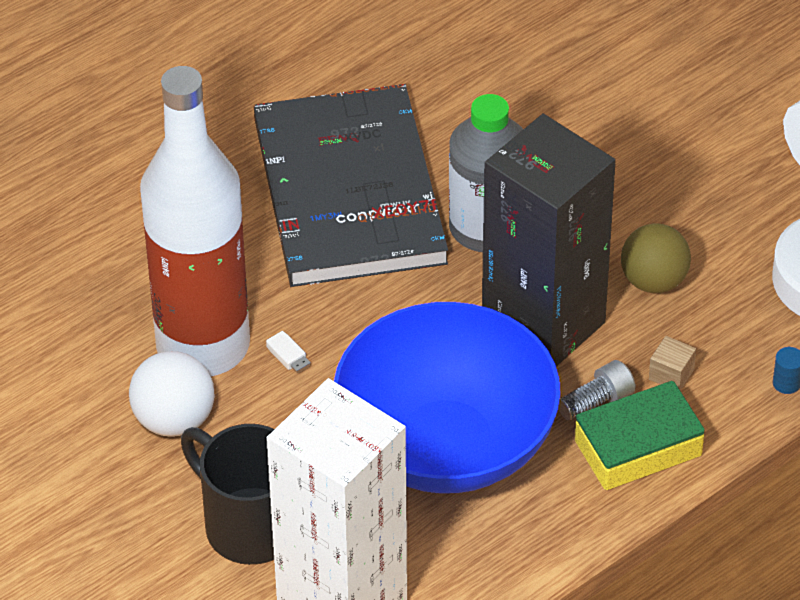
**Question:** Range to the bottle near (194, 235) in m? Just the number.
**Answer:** 2.53

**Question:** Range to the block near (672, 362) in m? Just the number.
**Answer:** 2.63

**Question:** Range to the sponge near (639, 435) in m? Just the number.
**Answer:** 2.57

